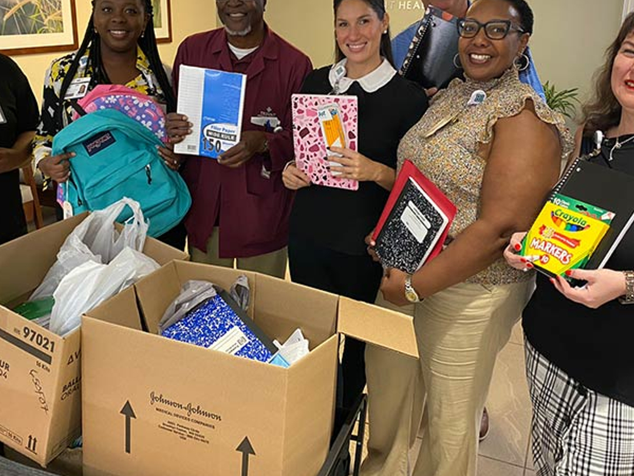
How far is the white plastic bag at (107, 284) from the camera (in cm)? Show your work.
Edges: (48, 328), (146, 255)
Real size ≈ 22.9 cm
Size in pixels = sqrt((146 - 48)^2 + (328 - 255)^2) = 122 px
Focal length ≈ 630 px
Depth = focal length * real size / size in pixels = 630 * 22.9 / 122 = 118.3 cm
